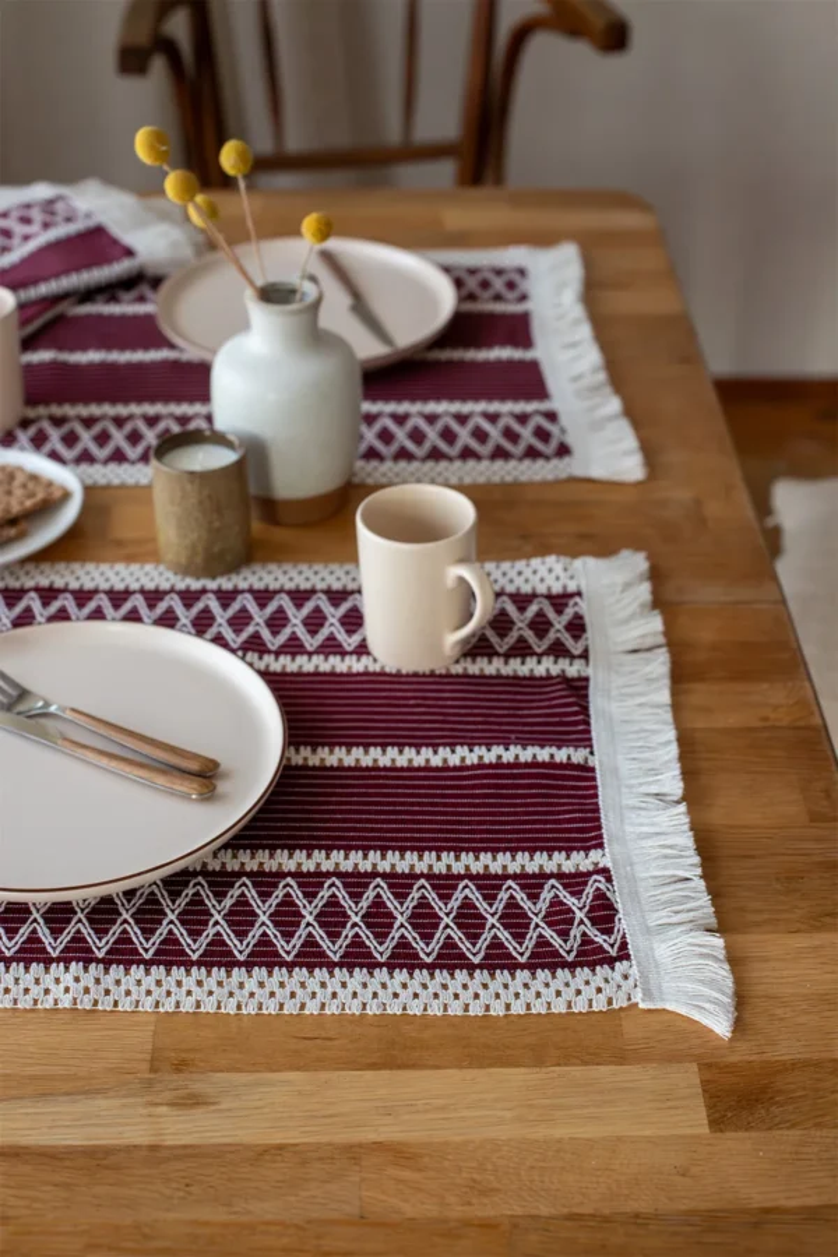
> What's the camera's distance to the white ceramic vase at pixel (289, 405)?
~140.7 cm.
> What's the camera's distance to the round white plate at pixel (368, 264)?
~180.8 cm.
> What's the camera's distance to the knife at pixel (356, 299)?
~174.7 cm.
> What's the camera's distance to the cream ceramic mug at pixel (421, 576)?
~129.9 cm.
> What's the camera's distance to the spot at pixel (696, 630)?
~138.1 cm.
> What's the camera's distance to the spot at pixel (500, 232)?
~191.5 cm.
